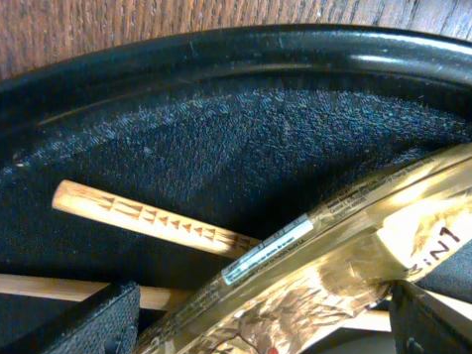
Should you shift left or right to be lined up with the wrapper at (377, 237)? right
